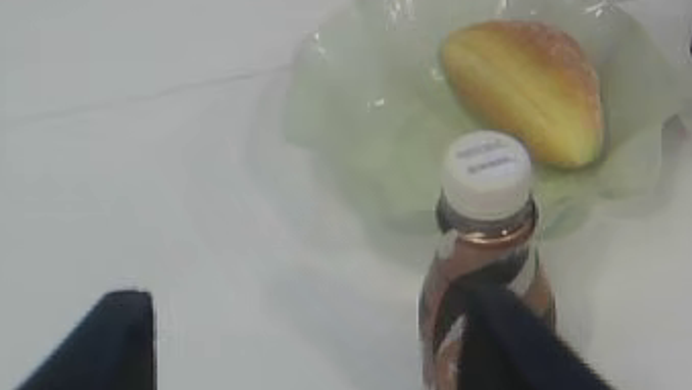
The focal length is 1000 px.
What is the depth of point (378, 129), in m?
0.600
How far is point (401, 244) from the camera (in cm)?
54.1
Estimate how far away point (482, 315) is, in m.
0.110
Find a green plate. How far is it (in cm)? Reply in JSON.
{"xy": [374, 107], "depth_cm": 60.9}
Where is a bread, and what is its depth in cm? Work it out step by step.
Position in the image: (519, 72)
Opposite edges: (459, 31), (603, 134)
Span in the image = √((603 - 459)² + (134 - 31)²) = 177 px
Physical span ≈ 10.0 cm
Depth = focal length · physical span / span in the image = 1000 · 10.0 / 177 = 56.5 cm
